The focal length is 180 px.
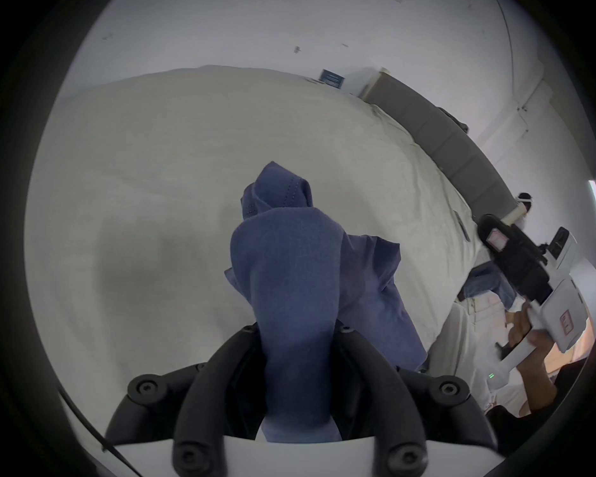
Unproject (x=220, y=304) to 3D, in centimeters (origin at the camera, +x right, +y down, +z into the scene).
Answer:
(-7.1, 6.0, 14.9)

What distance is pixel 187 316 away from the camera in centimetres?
13.1

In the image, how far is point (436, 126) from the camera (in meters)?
0.65

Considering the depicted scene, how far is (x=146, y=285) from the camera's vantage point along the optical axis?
125 mm

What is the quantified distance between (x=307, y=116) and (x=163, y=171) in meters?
0.39

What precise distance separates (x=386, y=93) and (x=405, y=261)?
45.97 inches

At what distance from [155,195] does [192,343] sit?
0.17 metres

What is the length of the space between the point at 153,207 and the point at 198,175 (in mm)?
72

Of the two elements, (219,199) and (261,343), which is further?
(219,199)

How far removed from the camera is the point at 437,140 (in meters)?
0.67

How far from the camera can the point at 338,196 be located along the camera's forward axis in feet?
0.94

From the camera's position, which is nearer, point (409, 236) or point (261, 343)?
point (261, 343)

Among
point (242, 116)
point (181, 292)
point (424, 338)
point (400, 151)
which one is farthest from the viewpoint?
point (400, 151)

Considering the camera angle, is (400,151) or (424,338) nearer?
(424,338)

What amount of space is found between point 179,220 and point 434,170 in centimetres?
100.8

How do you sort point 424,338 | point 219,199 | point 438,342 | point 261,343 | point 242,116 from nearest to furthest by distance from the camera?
point 261,343, point 219,199, point 424,338, point 242,116, point 438,342

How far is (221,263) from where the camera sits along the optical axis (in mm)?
166

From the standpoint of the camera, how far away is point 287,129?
33.1 centimetres

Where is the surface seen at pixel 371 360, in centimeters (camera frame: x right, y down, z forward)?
(3.0, 5.1, 6.0)

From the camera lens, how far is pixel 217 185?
204 mm

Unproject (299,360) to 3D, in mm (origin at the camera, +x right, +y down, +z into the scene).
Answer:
(1, 59, 74)

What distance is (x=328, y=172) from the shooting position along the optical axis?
1.015 ft

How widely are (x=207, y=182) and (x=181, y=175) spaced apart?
1.50 inches
